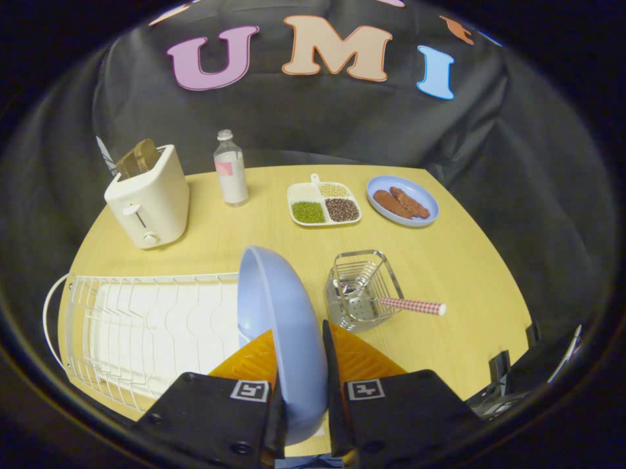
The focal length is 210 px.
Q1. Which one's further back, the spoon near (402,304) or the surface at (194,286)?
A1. The surface at (194,286)

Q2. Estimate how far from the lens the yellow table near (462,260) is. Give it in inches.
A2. 16.9 inches

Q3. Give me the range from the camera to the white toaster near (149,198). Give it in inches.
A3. 11.3 inches

